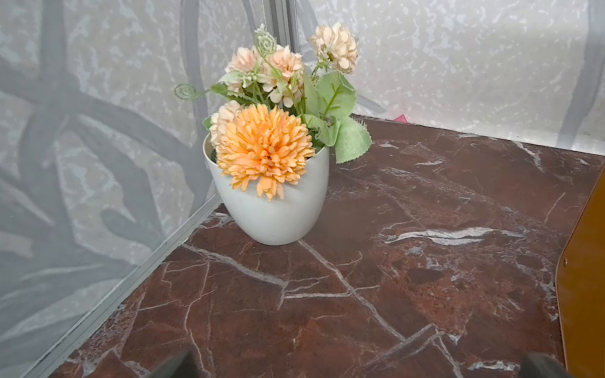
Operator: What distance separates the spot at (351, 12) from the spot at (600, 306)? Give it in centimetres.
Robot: 40.1 cm
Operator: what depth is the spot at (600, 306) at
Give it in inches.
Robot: 6.3 in
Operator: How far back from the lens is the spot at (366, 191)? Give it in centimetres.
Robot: 34.8 cm
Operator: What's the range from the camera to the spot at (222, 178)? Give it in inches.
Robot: 10.1 in
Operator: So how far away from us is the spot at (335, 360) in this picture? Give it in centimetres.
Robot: 22.2 cm
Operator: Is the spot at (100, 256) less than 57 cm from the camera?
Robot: yes
